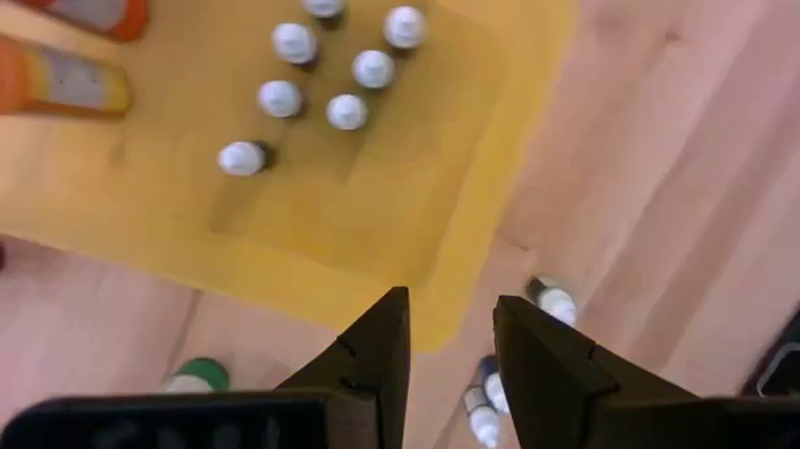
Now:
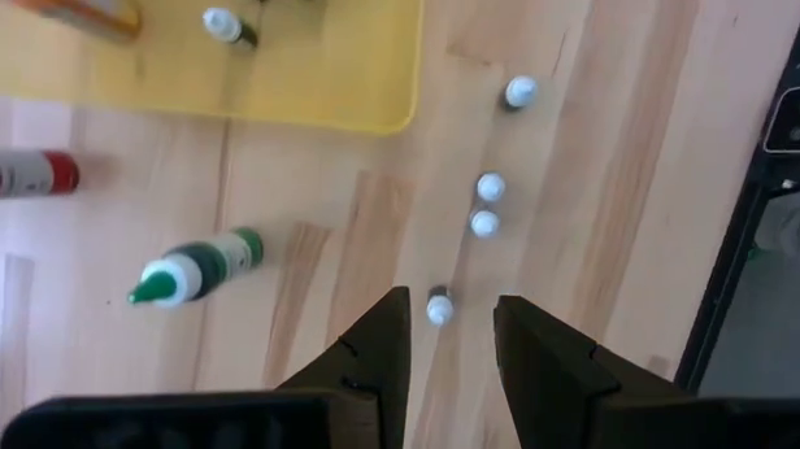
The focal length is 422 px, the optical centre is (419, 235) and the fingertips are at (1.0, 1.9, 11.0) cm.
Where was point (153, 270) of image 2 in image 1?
out of view
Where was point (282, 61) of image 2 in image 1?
[300, 190]
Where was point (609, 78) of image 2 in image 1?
[639, 290]
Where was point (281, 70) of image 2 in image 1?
[295, 201]
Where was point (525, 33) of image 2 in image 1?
[570, 226]
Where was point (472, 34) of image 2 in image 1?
[517, 215]
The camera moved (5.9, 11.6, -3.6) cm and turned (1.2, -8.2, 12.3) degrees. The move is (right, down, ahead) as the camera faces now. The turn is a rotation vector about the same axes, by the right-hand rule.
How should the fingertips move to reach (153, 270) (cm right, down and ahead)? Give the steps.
Same point in image 1: out of view, so can't triangulate
Estimated depth ≈ 22.8 cm
Right of the camera = (x - centre x) * depth / focal length = (153 - 419) * 22.8 / 422 = -14.4 cm
Down from the camera = (y - centre y) * depth / focal length = (270 - 235) * 22.8 / 422 = 1.9 cm
From the fingertips = (right, down, depth) - fingertips = (-14.4, 1.9, 22.8) - (1.0, 1.9, 11.0) = (-15.4, 0.0, 11.8) cm
Would closing now pinch that exact spot? no
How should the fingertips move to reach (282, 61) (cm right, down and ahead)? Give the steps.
Same point in image 1: (300, 190)
Lens distortion: small
With the camera's turn undone = (300, 190) rotated by (-1.2, 8.2, -12.3) degrees = (357, 219)
Parallax in y = 219 - 61 = 158 px
Pixels from centre = 219 - 235 = -16 px
Depth = (focal length * move down - pixels from centre * move ahead) / parallax = (422 * 11.6 - (-16) * (-3.6)) / 158 = (4895.2 - 57.6) / 158 = 4837.6 / 158 = 30.6 cm
Right of the camera = (x - centre x) * depth / focal length = (282 - 419) * 30.6 / 422 = -9.9 cm
Down from the camera = (y - centre y) * depth / focal length = (61 - 235) * 30.6 / 422 = -12.6 cm
From the fingertips = (right, down, depth) - fingertips = (-9.9, -12.6, 30.6) - (1.0, 1.9, 11.0) = (-10.9, -14.5, 19.6) cm
Would closing now pinch that exact spot? no
